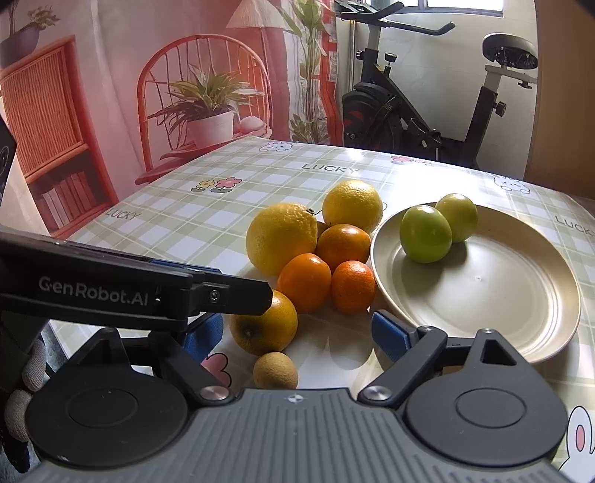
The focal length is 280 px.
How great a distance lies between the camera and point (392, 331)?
104mm

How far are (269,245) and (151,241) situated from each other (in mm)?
180

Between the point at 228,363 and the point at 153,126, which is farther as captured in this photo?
the point at 153,126

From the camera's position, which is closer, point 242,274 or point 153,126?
point 242,274

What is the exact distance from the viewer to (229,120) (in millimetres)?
699

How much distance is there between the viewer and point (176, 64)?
54.6 cm

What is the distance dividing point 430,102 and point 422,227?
1.262 metres

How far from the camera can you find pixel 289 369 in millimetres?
142

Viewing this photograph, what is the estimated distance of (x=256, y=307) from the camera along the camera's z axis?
0.135m

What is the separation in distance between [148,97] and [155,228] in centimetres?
44.5

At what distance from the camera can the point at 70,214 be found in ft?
1.657

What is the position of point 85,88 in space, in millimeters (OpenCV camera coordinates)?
(-472, -356, 414)

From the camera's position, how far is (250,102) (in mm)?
725

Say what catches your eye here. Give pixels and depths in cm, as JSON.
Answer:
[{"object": "cream plate", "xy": [521, 316], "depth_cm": 15.5}, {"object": "speckled orange", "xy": [264, 327], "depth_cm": 15.2}]

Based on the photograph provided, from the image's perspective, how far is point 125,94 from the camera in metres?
0.498

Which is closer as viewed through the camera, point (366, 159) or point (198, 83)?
point (366, 159)

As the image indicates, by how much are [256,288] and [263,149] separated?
1.508 ft

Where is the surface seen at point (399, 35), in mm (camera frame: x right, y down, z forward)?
(522, -1050, 1016)
